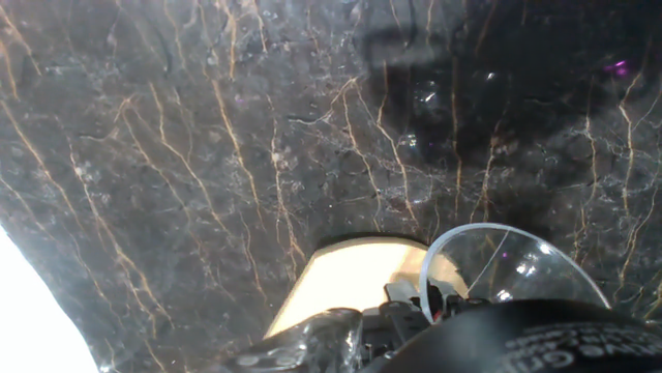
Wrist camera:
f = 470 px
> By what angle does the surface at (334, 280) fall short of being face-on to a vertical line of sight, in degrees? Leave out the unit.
25
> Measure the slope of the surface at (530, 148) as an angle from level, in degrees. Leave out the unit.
0
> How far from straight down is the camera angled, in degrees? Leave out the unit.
37
